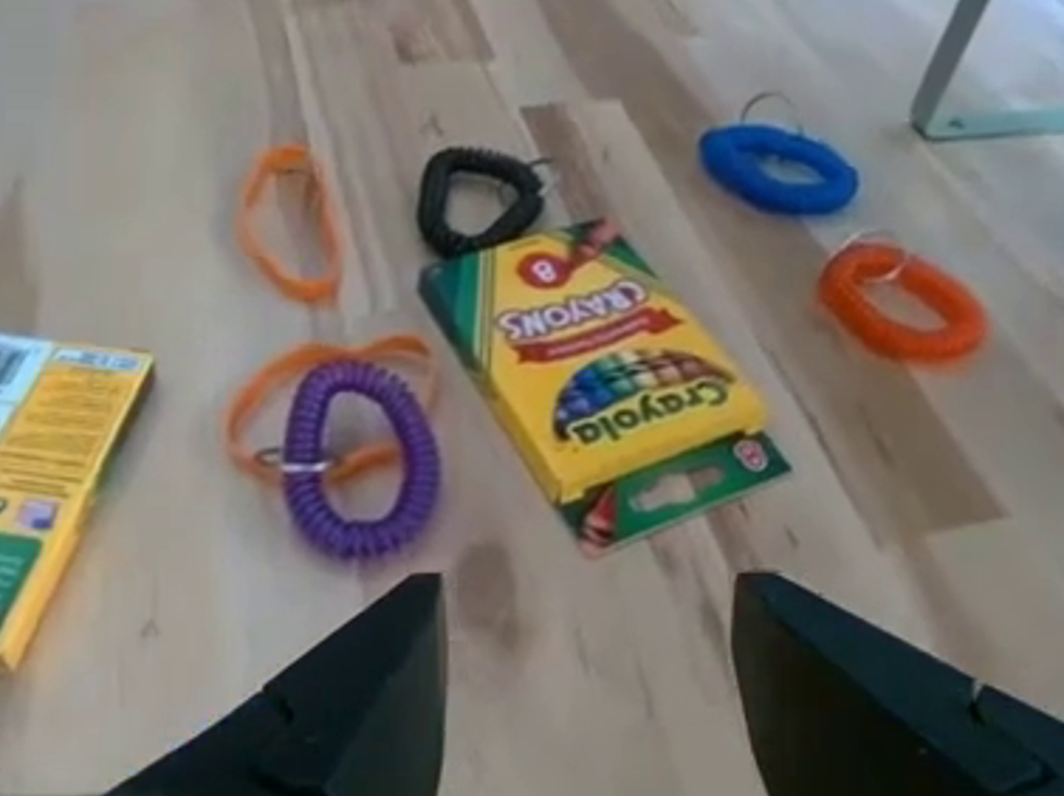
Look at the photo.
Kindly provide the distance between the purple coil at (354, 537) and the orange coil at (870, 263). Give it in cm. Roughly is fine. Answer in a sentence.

The distance is about 21 cm.

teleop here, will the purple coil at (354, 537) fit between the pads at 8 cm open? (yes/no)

yes

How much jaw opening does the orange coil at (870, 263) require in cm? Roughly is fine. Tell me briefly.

roughly 6 cm

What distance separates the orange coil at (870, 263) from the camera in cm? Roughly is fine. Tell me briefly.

Somewhere near 32 cm.

